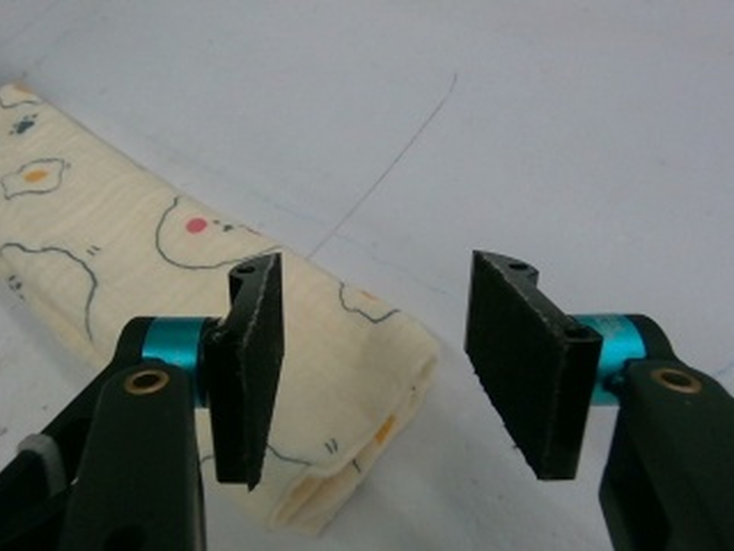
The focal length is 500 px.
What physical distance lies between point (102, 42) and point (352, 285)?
0.275 metres

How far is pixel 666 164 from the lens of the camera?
17.8cm

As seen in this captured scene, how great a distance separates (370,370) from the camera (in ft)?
0.454

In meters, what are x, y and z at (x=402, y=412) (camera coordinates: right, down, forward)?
(0.010, 0.039, 0.142)

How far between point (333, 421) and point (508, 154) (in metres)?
0.122

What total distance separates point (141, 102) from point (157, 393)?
0.249m

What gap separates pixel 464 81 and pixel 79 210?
6.73 inches

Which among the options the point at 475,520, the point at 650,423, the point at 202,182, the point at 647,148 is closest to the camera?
the point at 650,423

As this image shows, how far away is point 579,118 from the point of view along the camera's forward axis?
0.642ft

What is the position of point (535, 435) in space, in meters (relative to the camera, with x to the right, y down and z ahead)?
(0.026, 0.025, 0.079)

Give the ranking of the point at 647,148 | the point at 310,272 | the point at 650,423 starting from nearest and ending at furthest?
the point at 650,423 → the point at 310,272 → the point at 647,148

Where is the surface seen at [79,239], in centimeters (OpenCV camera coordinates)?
(-11.1, -1.4, 18.3)

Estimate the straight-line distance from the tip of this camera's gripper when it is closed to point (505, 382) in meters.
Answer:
0.036

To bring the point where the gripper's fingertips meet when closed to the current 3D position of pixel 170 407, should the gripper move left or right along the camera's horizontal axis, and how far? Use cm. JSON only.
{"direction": "left", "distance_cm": 2.5}

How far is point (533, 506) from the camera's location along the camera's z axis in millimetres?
133

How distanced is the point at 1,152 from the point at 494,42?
240mm

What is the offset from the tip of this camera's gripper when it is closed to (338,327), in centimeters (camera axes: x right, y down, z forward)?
(-0.8, 0.9, 3.6)

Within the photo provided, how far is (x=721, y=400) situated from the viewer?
67 millimetres

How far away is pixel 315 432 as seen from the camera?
0.410 ft

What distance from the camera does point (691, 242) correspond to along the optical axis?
16.1 centimetres

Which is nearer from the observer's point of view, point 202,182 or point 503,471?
point 503,471

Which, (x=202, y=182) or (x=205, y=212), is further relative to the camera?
(x=202, y=182)

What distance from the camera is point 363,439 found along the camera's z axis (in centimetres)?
12.9

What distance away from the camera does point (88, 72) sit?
11.65 inches

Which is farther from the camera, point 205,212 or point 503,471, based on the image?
point 205,212

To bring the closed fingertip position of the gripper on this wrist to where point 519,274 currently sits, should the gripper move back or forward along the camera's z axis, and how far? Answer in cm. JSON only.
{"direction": "back", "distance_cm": 2.0}

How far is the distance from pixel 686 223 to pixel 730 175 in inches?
0.94
